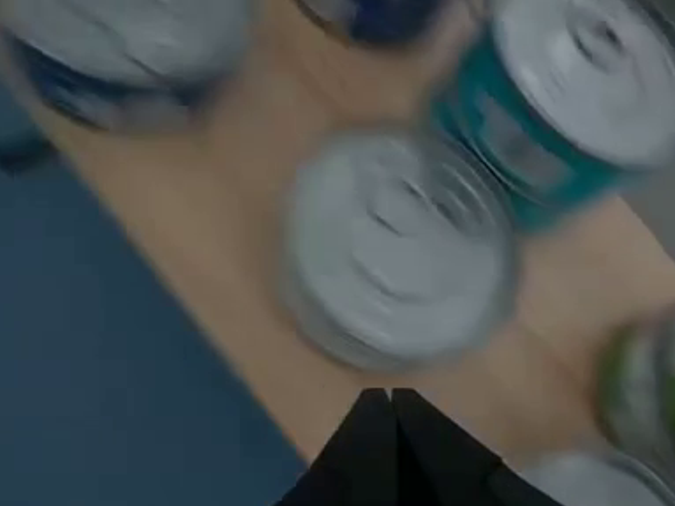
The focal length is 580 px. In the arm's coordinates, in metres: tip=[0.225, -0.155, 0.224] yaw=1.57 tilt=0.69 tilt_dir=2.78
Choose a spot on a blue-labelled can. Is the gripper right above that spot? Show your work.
Blue-labelled can: at (372, 18)
Where the gripper would land: (284, 440)
Error right in the picture: about 0.028 m
Error up in the picture: about 0.164 m
Picture right, in the arm's axes = (cos(yaw), sin(yaw)) = (cos(1.57), sin(1.57)) = (0.001, 1.000)
Picture up, in the arm's axes = (-sin(yaw), cos(yaw)) = (-1.000, 0.001)
Move = error right * picture right + error up * picture up = 0.028 * (0.001, 1.000) + 0.164 * (-1.000, 0.001) = (-0.164, 0.028) m
New position = tip + move = (0.225, -0.155) + (-0.164, 0.028) = (0.061, -0.127) m
Distance to move = sqrt((-0.164)^2 + 0.028^2) = 0.166 m
Lined up (within 0.02 m)? 0.166 >= 0.02, so no
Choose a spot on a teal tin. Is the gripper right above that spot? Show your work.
Teal tin: at (568, 101)
Where the gripper would land: (284, 440)
Error right in the picture: about 0.084 m
Error up in the picture: about 0.111 m
Picture right, in the arm's axes = (cos(yaw), sin(yaw)) = (cos(1.57), sin(1.57)) = (0.001, 1.000)
Picture up, in the arm's axes = (-sin(yaw), cos(yaw)) = (-1.000, 0.001)
Move = error right * picture right + error up * picture up = 0.084 * (0.001, 1.000) + 0.111 * (-1.000, 0.001) = (-0.111, 0.084) m
New position = tip + move = (0.225, -0.155) + (-0.111, 0.084) = (0.114, -0.071) m
Distance to move = sqrt((-0.111)^2 + 0.084^2) = 0.139 m
Lined up (within 0.02 m)? 0.139 >= 0.02, so no
